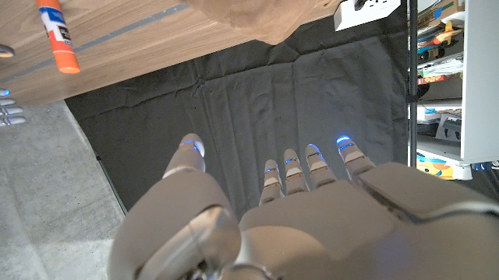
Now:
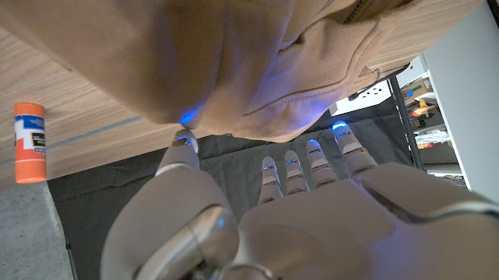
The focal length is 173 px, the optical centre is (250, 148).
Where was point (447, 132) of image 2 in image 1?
[462, 62]
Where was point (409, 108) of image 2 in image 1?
[432, 34]
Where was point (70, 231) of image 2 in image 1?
[97, 145]
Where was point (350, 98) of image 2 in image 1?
[356, 6]
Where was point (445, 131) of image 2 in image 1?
[461, 60]
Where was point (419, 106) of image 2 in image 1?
[443, 30]
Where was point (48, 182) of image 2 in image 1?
[66, 101]
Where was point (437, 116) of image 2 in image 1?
[459, 43]
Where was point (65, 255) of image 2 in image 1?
[98, 165]
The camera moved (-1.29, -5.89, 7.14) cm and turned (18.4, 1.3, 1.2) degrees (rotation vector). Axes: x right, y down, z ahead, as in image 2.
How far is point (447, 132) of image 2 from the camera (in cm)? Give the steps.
Match in image 1: (462, 62)
Lens distortion: small, but non-square pixels can throw off triangulation
Depth by eye ~ 117.5 cm
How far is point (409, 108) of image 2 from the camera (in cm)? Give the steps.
Match in image 1: (432, 34)
Lens distortion: small, but non-square pixels can throw off triangulation
Depth by eye ~ 150.3 cm
